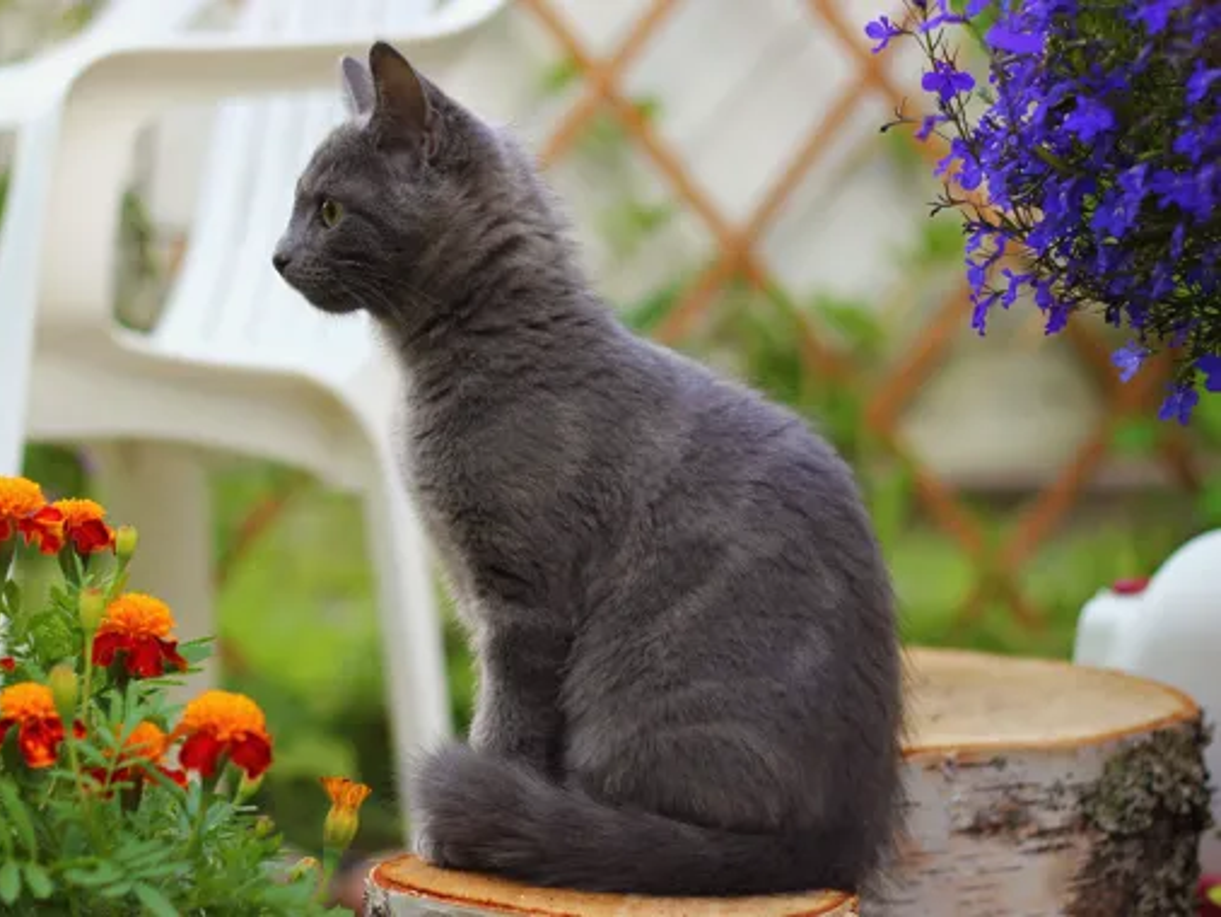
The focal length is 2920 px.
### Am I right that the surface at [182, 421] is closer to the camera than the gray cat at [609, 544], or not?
No.

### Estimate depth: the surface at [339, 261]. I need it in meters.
Close to 1.170 meters.

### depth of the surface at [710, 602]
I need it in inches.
Roughly 44.4 inches.

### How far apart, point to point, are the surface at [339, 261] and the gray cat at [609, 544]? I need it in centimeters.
Somewhere around 15.8 centimeters.

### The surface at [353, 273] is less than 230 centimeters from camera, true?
Yes.

